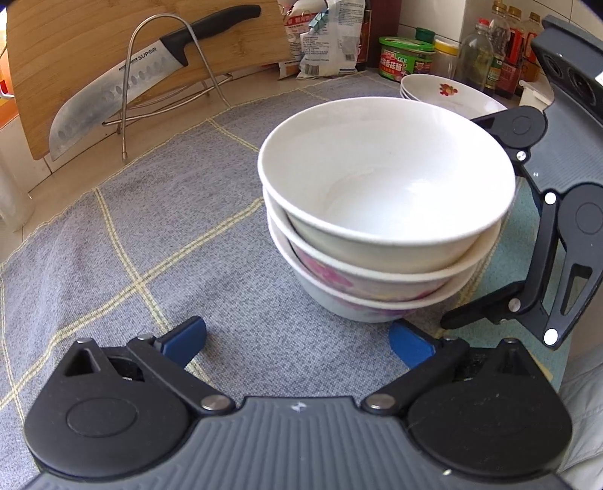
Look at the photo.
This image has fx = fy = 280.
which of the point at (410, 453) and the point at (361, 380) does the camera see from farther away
The point at (361, 380)
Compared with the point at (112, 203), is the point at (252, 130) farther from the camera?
Yes
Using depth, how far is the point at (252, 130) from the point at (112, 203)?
Around 0.165 meters
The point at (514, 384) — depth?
Around 0.051 meters
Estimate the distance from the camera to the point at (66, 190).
Around 0.237 meters
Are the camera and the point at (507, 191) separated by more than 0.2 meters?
No
